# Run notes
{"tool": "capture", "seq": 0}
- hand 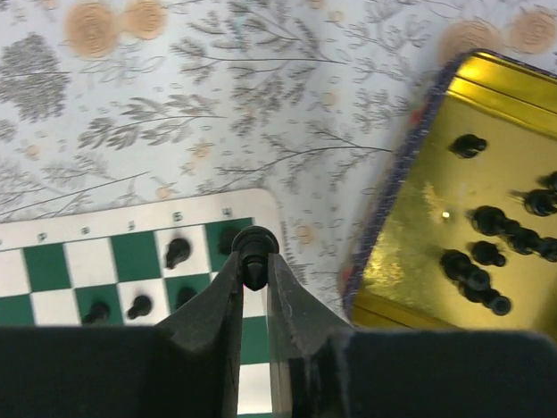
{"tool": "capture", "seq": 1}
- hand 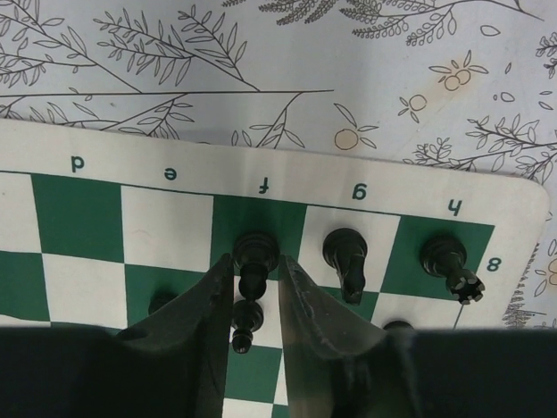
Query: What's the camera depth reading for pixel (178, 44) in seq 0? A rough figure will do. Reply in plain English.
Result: Measured from the camera, pixel (178, 44) in seq 0 is 27 cm away.
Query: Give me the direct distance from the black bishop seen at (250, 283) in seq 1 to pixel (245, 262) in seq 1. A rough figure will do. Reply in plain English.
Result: Going straight from the black bishop seen at (250, 283) in seq 1 to pixel (245, 262) in seq 1 covers 1 cm.
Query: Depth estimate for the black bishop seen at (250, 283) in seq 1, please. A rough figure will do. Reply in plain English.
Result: The black bishop seen at (250, 283) in seq 1 is at a depth of 14 cm.
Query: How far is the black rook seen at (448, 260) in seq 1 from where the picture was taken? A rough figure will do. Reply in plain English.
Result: Seen from the camera, the black rook seen at (448, 260) in seq 1 lies at a depth of 15 cm.
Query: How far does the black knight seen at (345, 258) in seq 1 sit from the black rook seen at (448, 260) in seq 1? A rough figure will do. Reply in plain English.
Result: Measured point to point, the black rook seen at (448, 260) in seq 1 and the black knight seen at (345, 258) in seq 1 are 4 cm apart.
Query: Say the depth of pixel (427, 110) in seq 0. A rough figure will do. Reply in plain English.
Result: From where the picture was taken, pixel (427, 110) in seq 0 is about 22 cm away.
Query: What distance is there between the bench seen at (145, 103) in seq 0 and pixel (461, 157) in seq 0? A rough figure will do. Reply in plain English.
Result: The segment joining the bench seen at (145, 103) in seq 0 and pixel (461, 157) in seq 0 has a length of 22 cm.
